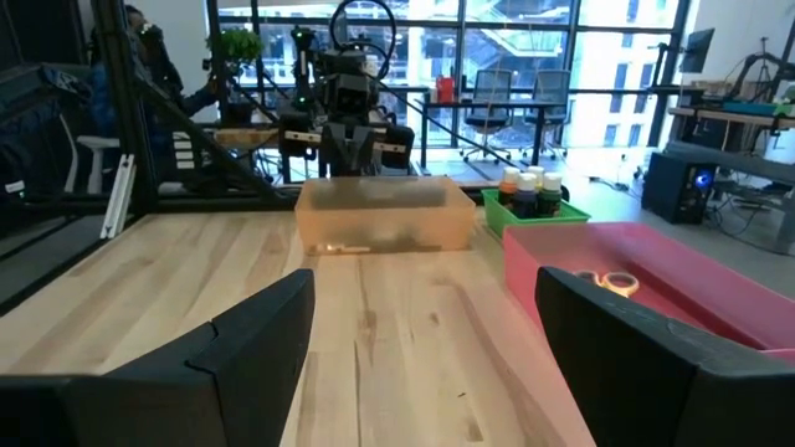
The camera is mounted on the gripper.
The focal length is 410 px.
From the end effector fingertips to the orange bin at <386, 217> it is 18 inches.
